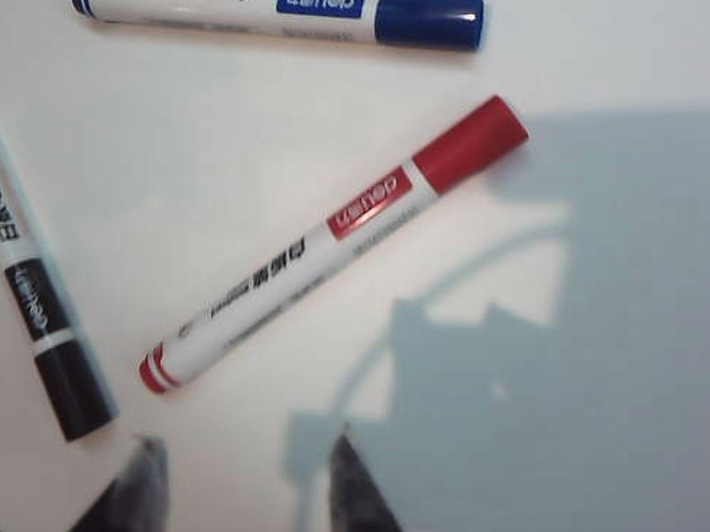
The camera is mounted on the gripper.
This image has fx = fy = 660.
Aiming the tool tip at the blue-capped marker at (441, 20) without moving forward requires 1.7 inches right and 0.8 inches up.
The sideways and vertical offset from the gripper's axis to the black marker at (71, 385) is 3.0 inches left and 3.7 inches down.
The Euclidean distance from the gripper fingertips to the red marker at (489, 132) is 4.8 inches.
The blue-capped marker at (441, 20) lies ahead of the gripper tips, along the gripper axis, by 5.1 inches.
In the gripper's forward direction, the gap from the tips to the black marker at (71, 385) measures 3.7 inches.
